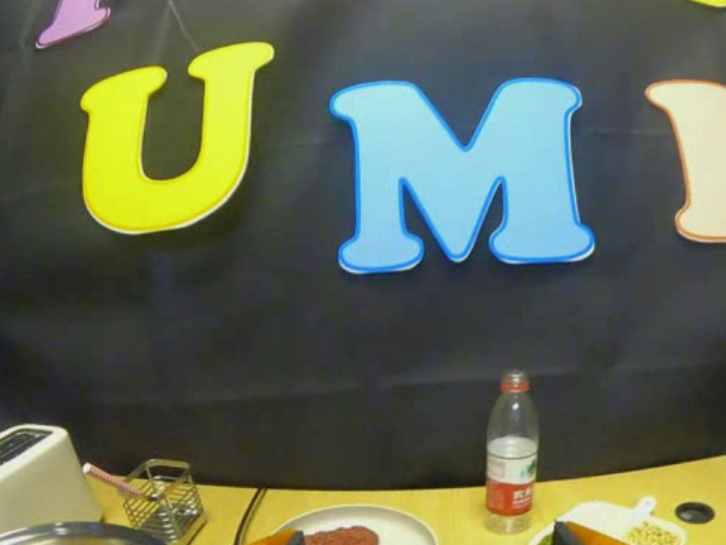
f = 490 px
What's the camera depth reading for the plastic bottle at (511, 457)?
480 millimeters

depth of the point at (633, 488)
521 millimeters

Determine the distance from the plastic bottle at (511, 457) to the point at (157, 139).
705 millimeters

